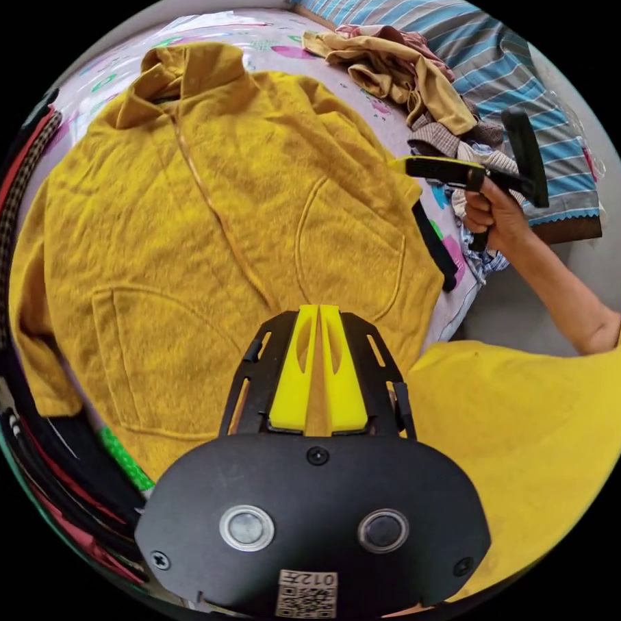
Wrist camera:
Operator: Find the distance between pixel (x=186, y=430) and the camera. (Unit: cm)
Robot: 19.2 cm
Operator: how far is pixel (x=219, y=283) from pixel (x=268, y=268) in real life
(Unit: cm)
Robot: 6.4 cm
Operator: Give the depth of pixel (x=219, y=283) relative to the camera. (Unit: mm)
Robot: 217 mm
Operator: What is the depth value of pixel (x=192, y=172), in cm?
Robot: 19.3 cm
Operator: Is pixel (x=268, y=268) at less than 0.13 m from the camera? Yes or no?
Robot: No
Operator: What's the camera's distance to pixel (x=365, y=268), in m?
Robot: 0.293 m
